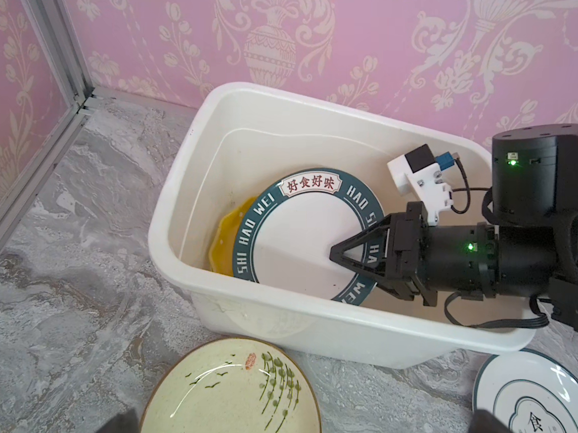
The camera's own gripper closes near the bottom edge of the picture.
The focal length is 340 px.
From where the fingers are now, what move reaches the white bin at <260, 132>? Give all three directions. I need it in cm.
4.4 left, 0.8 up and 35.2 forward
